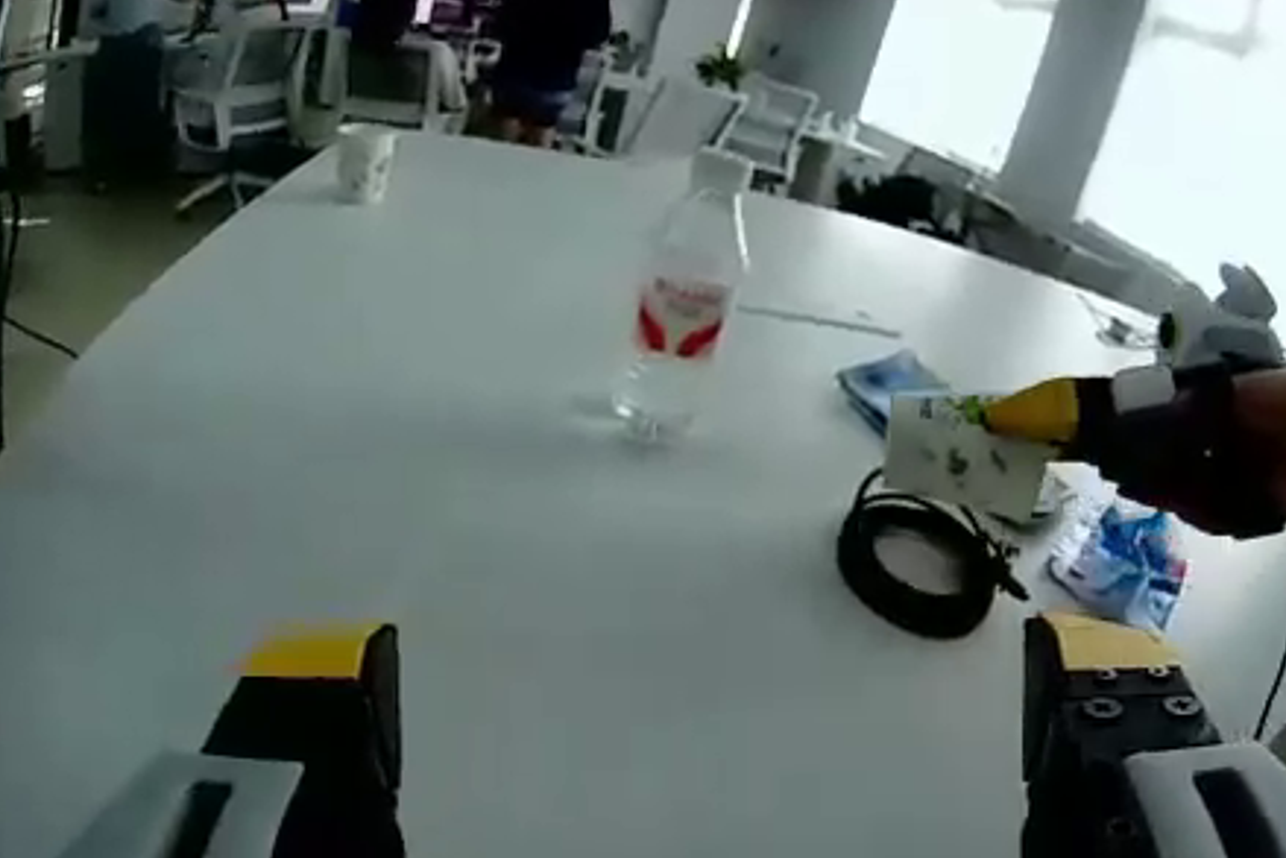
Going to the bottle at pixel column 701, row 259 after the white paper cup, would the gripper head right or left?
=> right
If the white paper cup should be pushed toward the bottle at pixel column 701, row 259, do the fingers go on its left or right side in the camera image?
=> left
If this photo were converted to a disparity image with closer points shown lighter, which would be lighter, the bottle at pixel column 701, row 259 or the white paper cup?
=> the bottle
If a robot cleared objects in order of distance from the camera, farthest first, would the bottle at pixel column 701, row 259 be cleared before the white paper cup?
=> no
